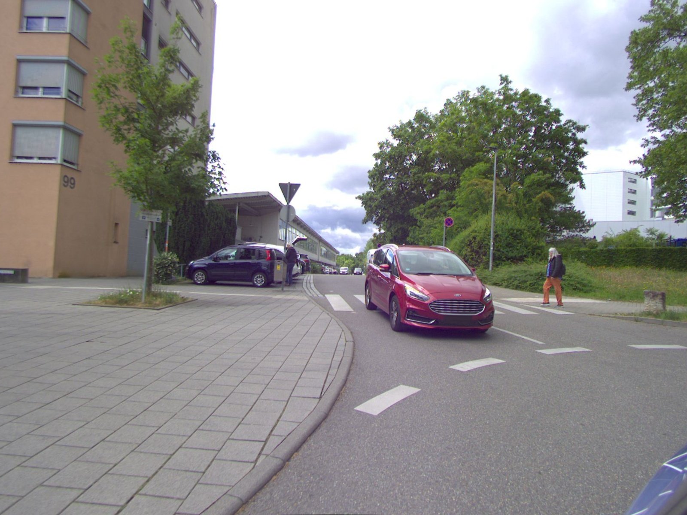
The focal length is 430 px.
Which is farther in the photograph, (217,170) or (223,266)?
(223,266)

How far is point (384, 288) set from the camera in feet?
30.3

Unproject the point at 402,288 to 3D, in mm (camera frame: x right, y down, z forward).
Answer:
(1092, 551, 7890)

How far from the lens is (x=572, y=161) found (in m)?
32.3

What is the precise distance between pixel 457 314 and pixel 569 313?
5.15 meters

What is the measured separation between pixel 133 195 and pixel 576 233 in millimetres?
51756

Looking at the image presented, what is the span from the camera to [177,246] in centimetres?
1804

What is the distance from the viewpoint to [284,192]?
15.1 meters

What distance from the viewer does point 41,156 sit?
1800 cm

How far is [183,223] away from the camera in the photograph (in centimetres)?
1787

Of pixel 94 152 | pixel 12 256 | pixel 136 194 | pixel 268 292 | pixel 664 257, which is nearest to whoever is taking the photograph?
pixel 136 194

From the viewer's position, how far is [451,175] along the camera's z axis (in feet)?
134

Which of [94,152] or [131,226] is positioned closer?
[94,152]

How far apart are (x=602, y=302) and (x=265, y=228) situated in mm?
43468

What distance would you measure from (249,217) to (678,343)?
48875mm

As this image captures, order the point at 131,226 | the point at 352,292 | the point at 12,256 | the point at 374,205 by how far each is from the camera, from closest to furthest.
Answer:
1. the point at 352,292
2. the point at 12,256
3. the point at 131,226
4. the point at 374,205

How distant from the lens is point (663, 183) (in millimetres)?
22949

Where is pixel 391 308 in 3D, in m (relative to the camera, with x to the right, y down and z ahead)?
(0.96, 0.99, 8.54)

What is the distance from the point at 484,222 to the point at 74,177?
63.9 ft

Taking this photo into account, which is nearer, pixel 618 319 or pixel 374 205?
pixel 618 319

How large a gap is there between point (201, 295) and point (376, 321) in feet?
18.2

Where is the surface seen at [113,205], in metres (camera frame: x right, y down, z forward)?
(-11.83, -2.55, 21.62)

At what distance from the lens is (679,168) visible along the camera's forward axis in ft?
71.3
